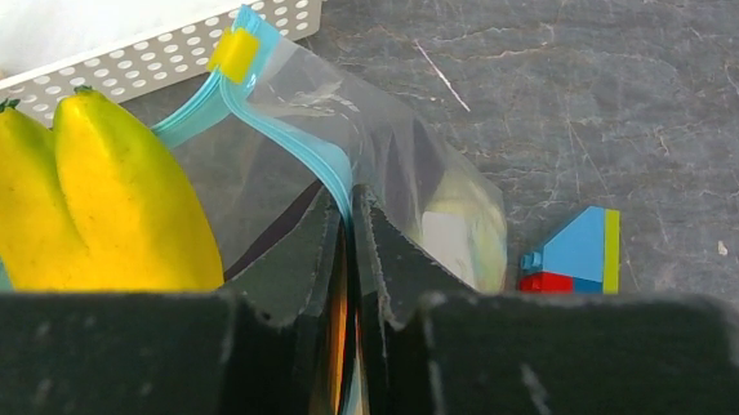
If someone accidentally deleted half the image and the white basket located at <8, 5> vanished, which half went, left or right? Left.
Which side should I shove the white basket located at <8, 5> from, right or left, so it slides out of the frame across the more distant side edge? Left.
